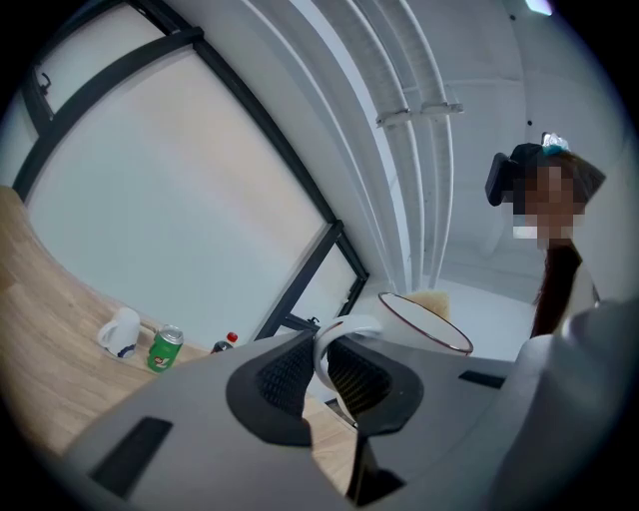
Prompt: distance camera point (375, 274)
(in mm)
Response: 1704

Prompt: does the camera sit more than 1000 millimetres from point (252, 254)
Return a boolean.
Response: False

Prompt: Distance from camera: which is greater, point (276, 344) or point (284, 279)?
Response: point (284, 279)

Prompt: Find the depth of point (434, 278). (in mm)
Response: 1497

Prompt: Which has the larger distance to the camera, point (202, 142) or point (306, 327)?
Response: point (306, 327)

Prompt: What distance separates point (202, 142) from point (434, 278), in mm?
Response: 2296

